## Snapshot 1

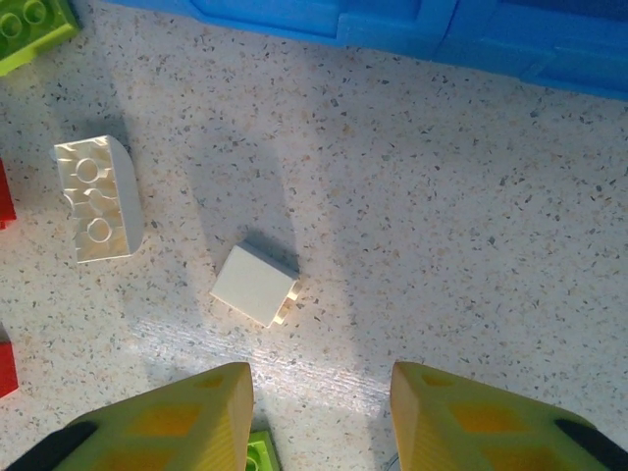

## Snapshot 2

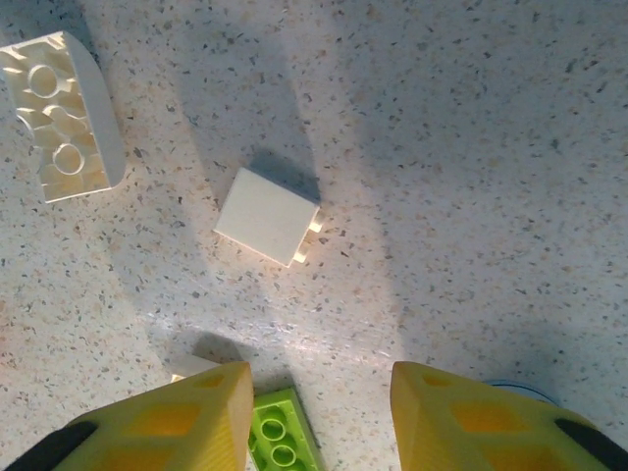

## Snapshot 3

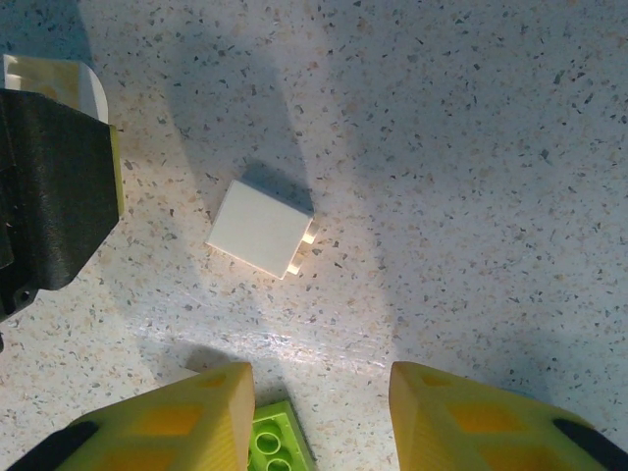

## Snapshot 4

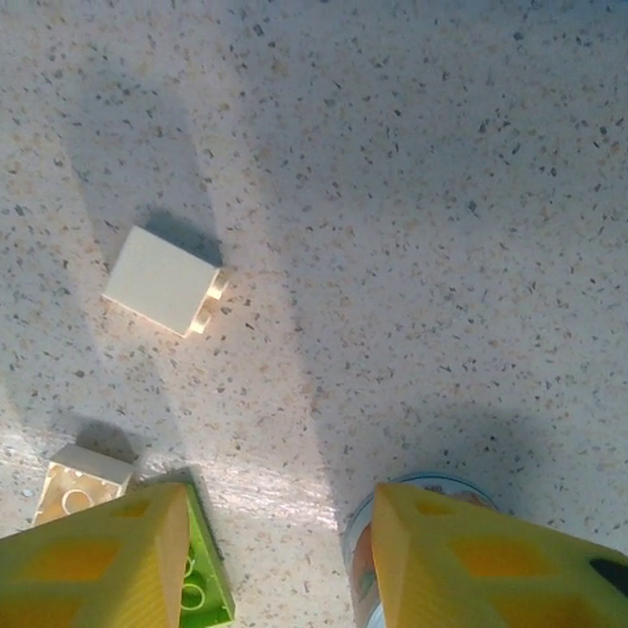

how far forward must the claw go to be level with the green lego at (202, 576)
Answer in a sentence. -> I'd say 8.4 cm.
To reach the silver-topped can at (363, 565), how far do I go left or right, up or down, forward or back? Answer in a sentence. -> Head 3.4 cm right, 10.0 cm down and 6.6 cm forward.
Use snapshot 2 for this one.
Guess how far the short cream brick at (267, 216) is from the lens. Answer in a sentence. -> I'd say 16.7 cm.
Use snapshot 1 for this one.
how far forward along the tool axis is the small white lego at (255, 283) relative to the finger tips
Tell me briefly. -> 10.5 cm forward.
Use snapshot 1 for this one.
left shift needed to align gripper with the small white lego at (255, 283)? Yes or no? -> yes
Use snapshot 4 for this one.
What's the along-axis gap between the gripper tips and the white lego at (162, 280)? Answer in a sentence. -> That'd be 12.0 cm.
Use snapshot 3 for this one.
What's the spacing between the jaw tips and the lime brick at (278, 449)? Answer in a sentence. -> It's 12.5 cm.
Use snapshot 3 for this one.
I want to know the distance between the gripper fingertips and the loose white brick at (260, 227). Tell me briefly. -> approx 8.7 cm
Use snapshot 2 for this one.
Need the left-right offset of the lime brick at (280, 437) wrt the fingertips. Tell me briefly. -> Approximately 2.0 cm left.
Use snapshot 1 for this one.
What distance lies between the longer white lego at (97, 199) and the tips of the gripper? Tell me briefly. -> Roughly 17.0 cm.
